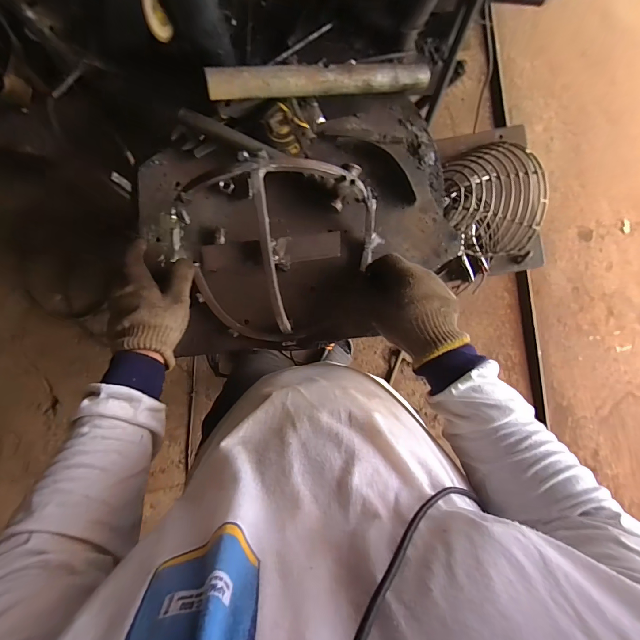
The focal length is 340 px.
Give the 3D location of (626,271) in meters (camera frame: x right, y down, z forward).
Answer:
(1.134, -0.179, 1.261)

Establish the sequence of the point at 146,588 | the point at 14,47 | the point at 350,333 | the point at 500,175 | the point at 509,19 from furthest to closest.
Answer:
the point at 509,19
the point at 14,47
the point at 500,175
the point at 350,333
the point at 146,588

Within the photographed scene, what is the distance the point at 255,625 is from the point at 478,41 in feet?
5.043

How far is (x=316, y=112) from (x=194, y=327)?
12.78 inches

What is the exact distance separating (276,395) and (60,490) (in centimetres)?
19.5

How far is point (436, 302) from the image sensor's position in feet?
1.221

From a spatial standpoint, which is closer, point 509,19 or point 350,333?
point 350,333

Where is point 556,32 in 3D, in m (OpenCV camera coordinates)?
(0.769, -0.938, 1.110)

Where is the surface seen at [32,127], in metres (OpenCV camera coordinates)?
(-0.964, -0.648, 1.144)

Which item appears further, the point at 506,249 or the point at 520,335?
the point at 520,335

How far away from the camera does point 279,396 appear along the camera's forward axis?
1.045 feet

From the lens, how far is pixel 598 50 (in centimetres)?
112.6

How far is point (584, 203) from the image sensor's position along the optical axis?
125.5 centimetres

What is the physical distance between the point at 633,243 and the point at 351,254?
1387mm

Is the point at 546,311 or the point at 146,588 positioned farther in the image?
the point at 546,311

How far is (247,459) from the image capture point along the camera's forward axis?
0.274 meters

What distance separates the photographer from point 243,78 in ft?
1.289

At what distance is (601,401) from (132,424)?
60.44 inches

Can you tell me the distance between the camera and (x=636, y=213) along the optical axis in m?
1.267

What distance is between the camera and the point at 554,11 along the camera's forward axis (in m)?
1.095

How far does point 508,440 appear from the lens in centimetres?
32.5

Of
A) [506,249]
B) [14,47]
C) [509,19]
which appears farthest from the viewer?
[509,19]

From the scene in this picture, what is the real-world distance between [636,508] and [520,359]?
718mm
